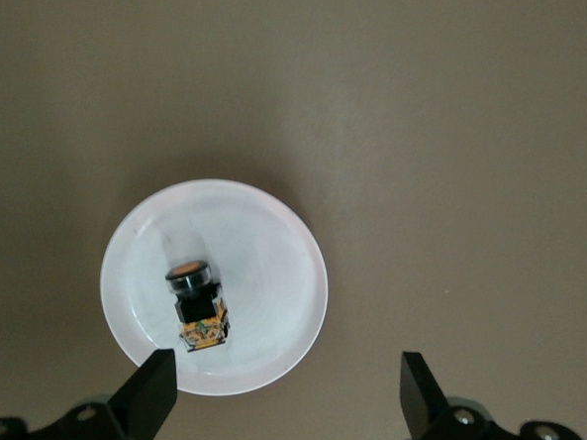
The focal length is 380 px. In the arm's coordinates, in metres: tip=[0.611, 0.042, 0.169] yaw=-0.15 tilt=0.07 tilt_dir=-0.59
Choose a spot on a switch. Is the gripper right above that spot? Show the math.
Switch: pixel (196, 304)
Where the gripper would land: (290, 265)
Gap right in the image ≈ -0.073 m
Gap up in the image ≈ -0.022 m
Image right, in the arm's axes = (cos(yaw), sin(yaw)) = (cos(-0.15), sin(-0.15)) = (0.989, -0.149)
Image up, in the arm's axes = (-sin(yaw), cos(yaw)) = (0.149, 0.989)
Move = gap right × image right + gap up × image up = -0.073 × (0.989, -0.149) + (-0.022) × (0.149, 0.989) = (-0.075, -0.011) m
Target = tip + move = (0.611, 0.042) + (-0.075, -0.011) = (0.536, 0.031) m
Length of the move = √((-0.075)² + (-0.011)²) = 0.076 m
Lined up (within 0.02 m)? 0.076 ≥ 0.02, so no
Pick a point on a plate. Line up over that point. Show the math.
Plate: pixel (270, 270)
Where the gripper would land: (290, 265)
Gap right in the image ≈ -0.017 m
Gap up in the image ≈ -0.005 m
Image right, in the arm's axes = (cos(yaw), sin(yaw)) = (cos(-0.15), sin(-0.15)) = (0.989, -0.149)
Image up, in the arm's axes = (-sin(yaw), cos(yaw)) = (0.149, 0.989)
Move = gap right × image right + gap up × image up = -0.017 × (0.989, -0.149) + (-0.005) × (0.149, 0.989) = (-0.018, -0.002) m
Target = tip + move = (0.611, 0.042) + (-0.018, -0.002) = (0.593, 0.040) m
Length of the move = √((-0.018)² + (-0.002)²) = 0.018 m
Already lined up (within 0.02 m)? 0.018 < 0.02, so yes
